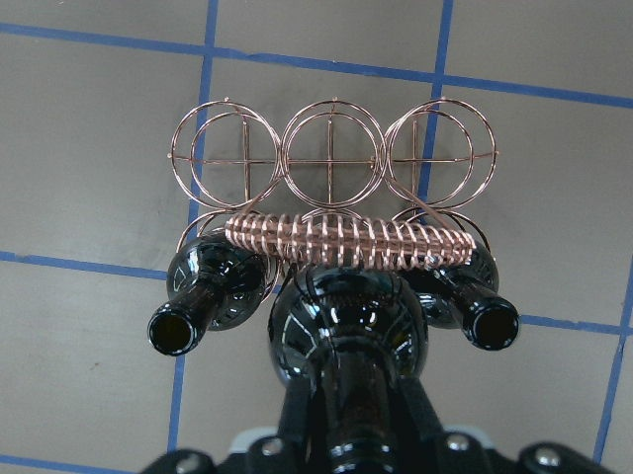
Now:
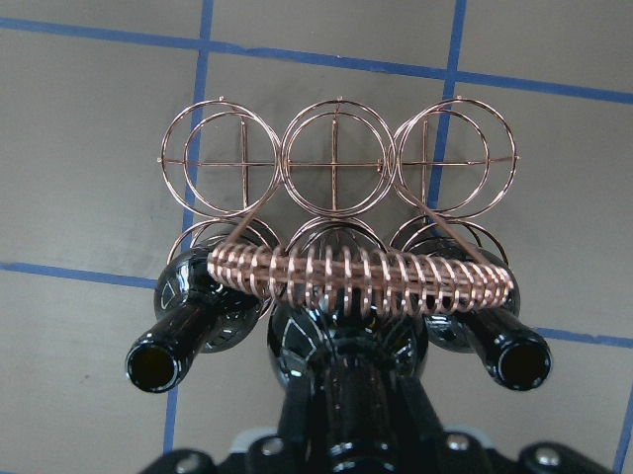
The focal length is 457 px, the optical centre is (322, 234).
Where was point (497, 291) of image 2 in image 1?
[463, 251]
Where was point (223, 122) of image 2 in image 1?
[226, 123]
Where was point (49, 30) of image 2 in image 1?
[63, 37]
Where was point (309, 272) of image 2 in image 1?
[309, 234]
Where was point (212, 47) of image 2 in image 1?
[215, 53]
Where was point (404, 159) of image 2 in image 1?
[394, 156]
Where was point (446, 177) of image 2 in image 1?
[434, 173]
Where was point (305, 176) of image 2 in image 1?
[303, 172]
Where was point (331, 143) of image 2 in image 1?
[327, 142]
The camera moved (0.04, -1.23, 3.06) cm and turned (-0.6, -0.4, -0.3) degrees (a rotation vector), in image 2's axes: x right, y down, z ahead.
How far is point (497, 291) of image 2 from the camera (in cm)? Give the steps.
Same point in image 1: (463, 251)
Lens distortion: small
With the camera's turn undone = (463, 251) rotated by (0.6, 0.4, 0.3) degrees = (466, 247)
Parallax in y = 247 − 291 = -44 px
Pixels from centre = 247 − 234 = 13 px
Depth = (focal length × move down − pixels from centre × move ahead) / parallax = (457 × (-1.23) − 13 × 3.06) / (-44) = (-562.11 − 39.78) / (-44) = -601.89 / (-44) = 13.7 cm
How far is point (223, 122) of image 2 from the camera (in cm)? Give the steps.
Same point in image 1: (226, 123)
Lens distortion: small
With the camera's turn undone = (226, 123) rotated by (0.6, 0.4, 0.3) degrees = (230, 118)
Parallax in x = 230 − 223 = 7 px, too small to triangulate
Depth by eye ≈ 44.3 cm
